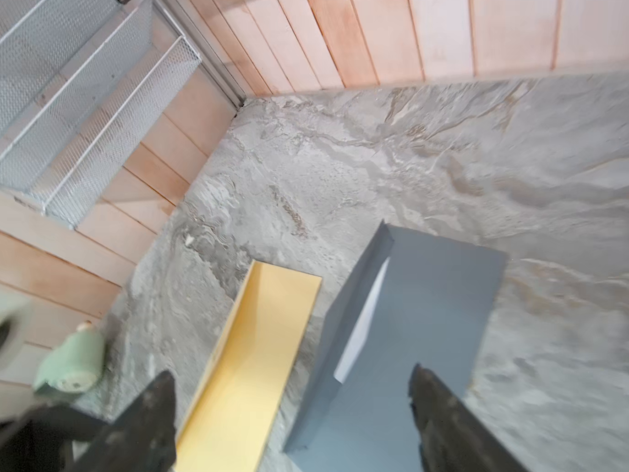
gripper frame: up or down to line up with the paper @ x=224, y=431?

down

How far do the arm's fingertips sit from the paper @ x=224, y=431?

27.6 centimetres

